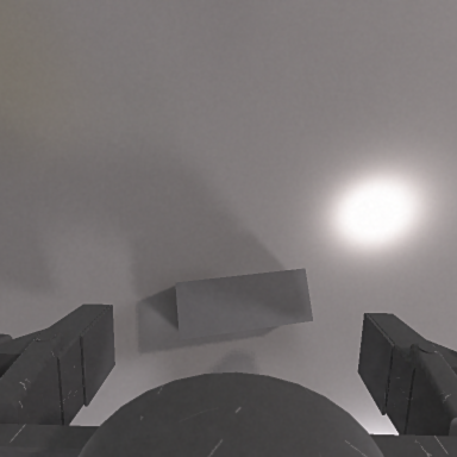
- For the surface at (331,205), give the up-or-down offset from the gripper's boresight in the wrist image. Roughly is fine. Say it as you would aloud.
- Up four centimetres
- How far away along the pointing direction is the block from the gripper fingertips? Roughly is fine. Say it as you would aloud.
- Two centimetres
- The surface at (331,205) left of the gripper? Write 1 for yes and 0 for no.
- 0
